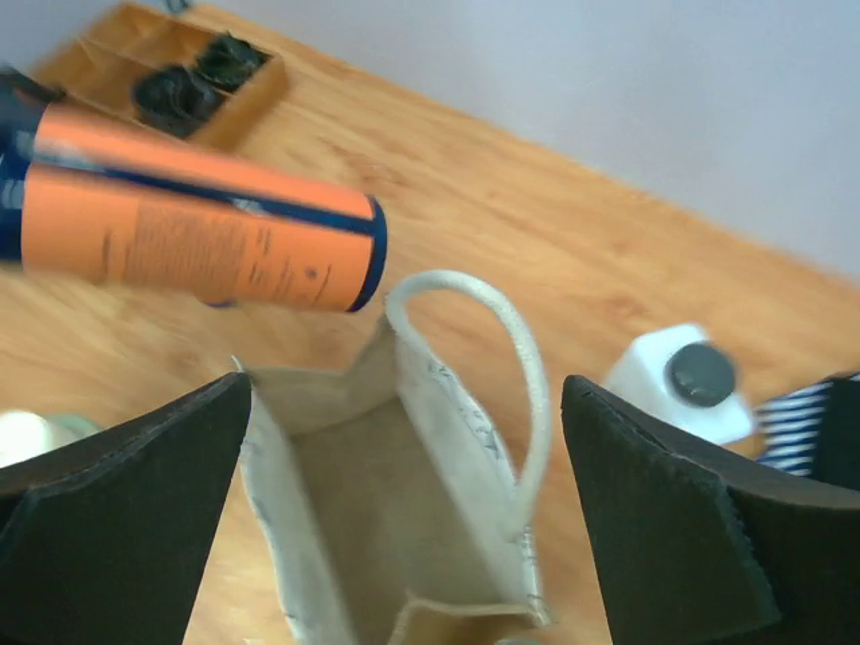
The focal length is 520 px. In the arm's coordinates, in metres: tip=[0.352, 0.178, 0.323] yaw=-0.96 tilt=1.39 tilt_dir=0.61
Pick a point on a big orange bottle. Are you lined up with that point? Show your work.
Big orange bottle: at (105, 200)
Spot straight below the gripper: (429, 536)
Offset right in the picture ≈ -0.104 m
Offset up in the picture ≈ 0.068 m
Picture right, in the arm's axes = (cos(yaw), sin(yaw)) = (cos(-0.96), sin(-0.96)) = (0.574, -0.819)
Picture up, in the arm's axes = (-sin(yaw), cos(yaw)) = (0.819, 0.574)
Move = offset right × picture right + offset up × picture up = -0.104 × (0.574, -0.819) + 0.068 × (0.819, 0.574) = (-0.004, 0.124) m
New position = tip + move = (0.352, 0.178) + (-0.004, 0.124) = (0.348, 0.302) m
Length of the move = √((-0.004)² + 0.124²) = 0.124 m
Lined up (within 0.02 m)? 0.124 ≥ 0.02, so no
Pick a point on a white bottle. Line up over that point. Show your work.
White bottle: at (673, 375)
Spot straight below the gripper: (429, 536)
Offset right in the picture ≈ 0.140 m
Offset up in the picture ≈ 0.059 m
Picture right, in the arm's axes = (cos(yaw), sin(yaw)) = (cos(-0.96), sin(-0.96)) = (0.574, -0.819)
Picture up, in the arm's axes = (-sin(yaw), cos(yaw)) = (0.819, 0.574)
Move = offset right × picture right + offset up × picture up = 0.140 × (0.574, -0.819) + 0.059 × (0.819, 0.574) = (0.129, -0.081) m
New position = tip + move = (0.352, 0.178) + (0.129, -0.081) = (0.481, 0.097) m
Length of the move = √(0.129² + (-0.081)²) = 0.152 m
Already lined up (within 0.02 m)? 0.152 ≥ 0.02, so no
